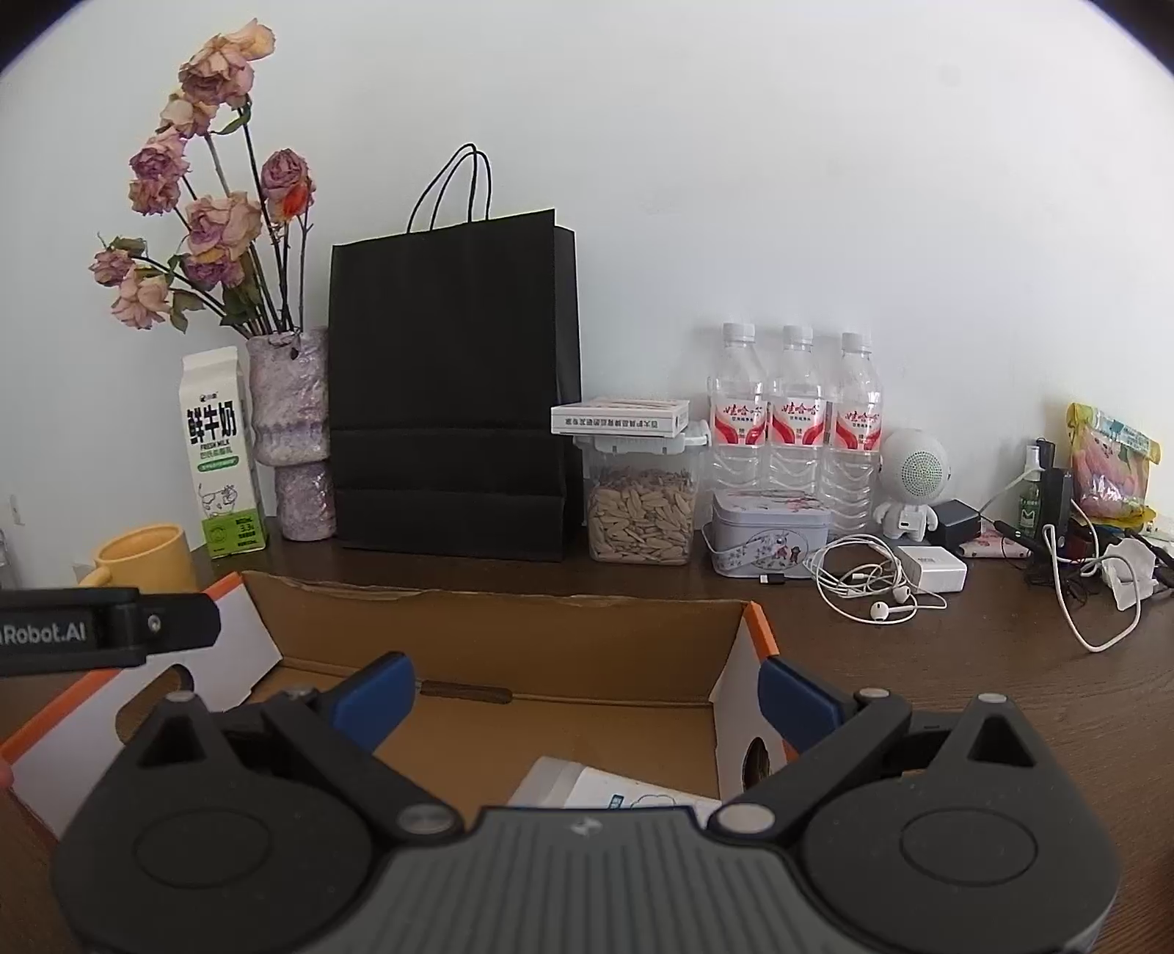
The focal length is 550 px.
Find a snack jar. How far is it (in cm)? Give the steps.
Position in the image: (642, 481)
Endpoints: (586, 506), (697, 491)
Size in the image = √((697 - 586)² + (506 - 491)²) = 112 px
Real size ≈ 10.0 cm
Depth = focal length · real size / size in the image = 550 · 10.0 / 112 = 49.1 cm
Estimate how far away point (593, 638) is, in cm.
28.9
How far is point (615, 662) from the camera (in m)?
0.29
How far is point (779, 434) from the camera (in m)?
0.51
